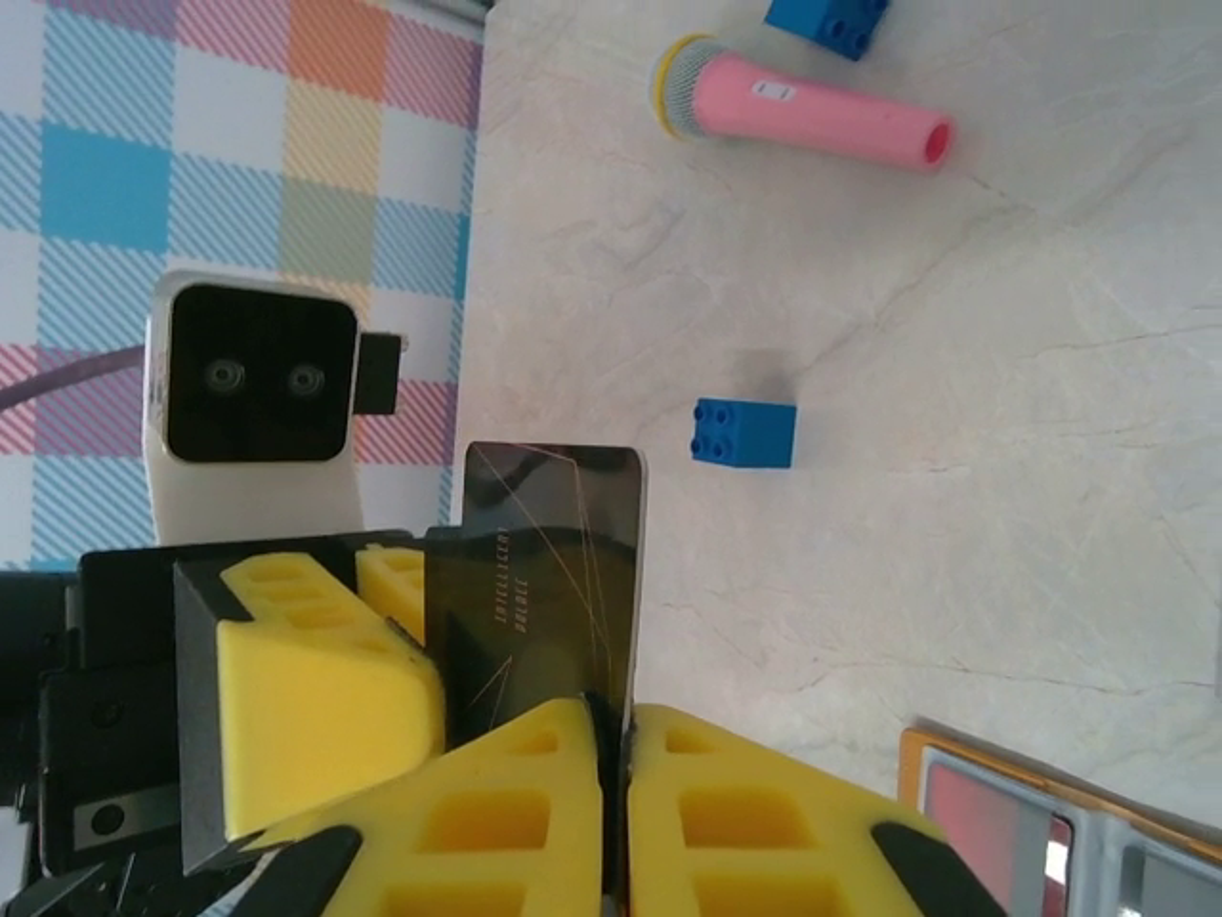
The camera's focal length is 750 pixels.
[INFO] true length of the small blue toy brick (centimeters): 4.9
[INFO] the small blue toy brick_width (centimeters): 3.1
[INFO] the pink toy microphone z distance from camera (centimeters): 33.7
